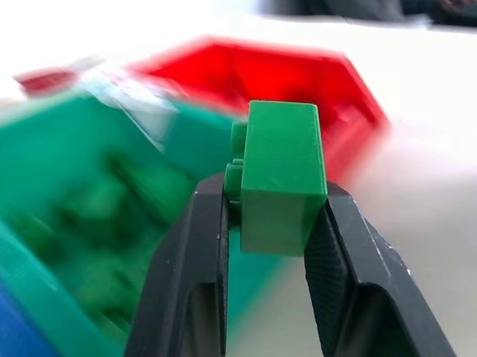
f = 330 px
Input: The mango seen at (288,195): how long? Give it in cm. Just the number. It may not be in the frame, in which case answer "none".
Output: none
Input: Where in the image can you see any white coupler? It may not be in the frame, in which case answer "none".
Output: none
Input: Locate a small green studded block and estimate the distance from the camera (cm). It may not be in the frame, in which case answer "none".
Output: (281,176), 7.6 centimeters
